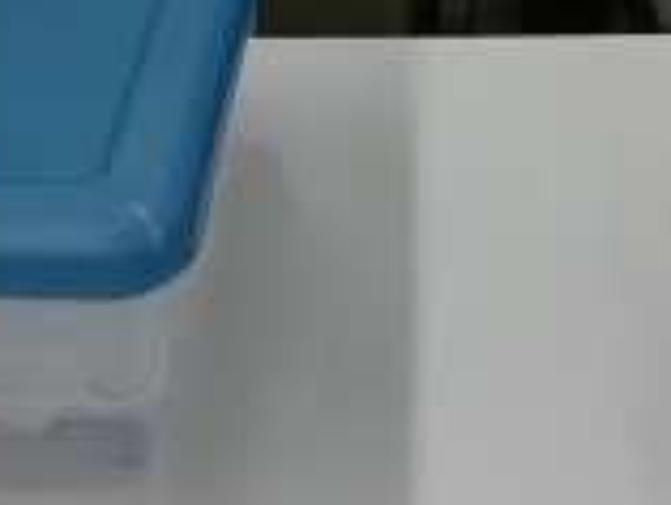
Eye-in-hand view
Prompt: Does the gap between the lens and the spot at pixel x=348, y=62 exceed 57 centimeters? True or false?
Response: True

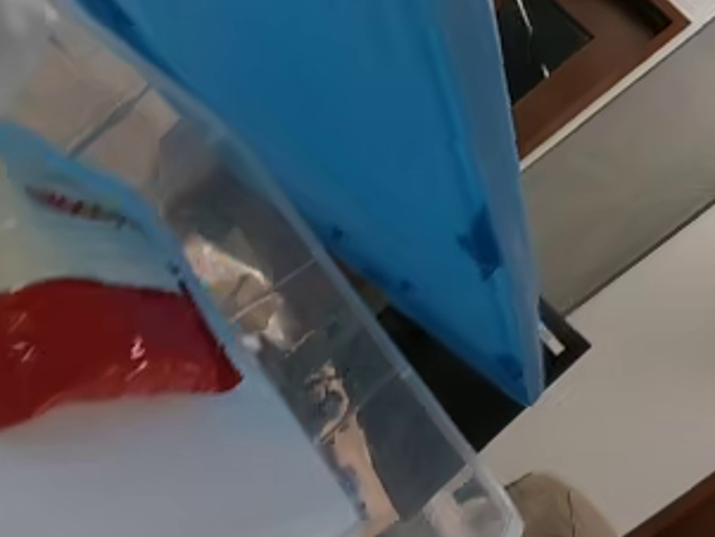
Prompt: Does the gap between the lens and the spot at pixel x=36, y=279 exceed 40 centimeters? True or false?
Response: False

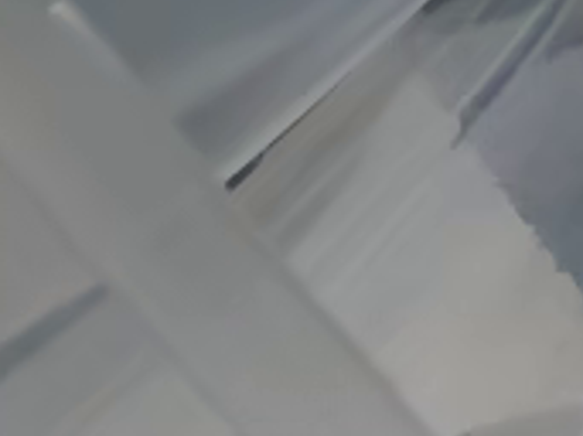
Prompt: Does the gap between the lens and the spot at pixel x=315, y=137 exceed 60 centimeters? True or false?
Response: False

